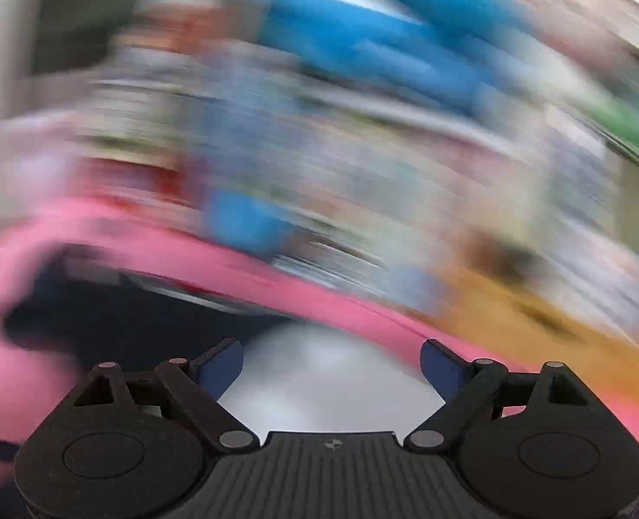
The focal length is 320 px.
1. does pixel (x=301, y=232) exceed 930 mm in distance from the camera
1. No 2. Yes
1
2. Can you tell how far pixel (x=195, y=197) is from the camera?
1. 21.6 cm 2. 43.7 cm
2
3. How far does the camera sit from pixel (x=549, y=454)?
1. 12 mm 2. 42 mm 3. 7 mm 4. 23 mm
2
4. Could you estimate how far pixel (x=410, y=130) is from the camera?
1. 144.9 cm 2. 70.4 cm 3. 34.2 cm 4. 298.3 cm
3
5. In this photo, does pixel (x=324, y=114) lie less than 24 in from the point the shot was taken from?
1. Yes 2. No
1
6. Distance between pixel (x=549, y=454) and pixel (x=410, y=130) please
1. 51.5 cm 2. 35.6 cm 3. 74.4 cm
2
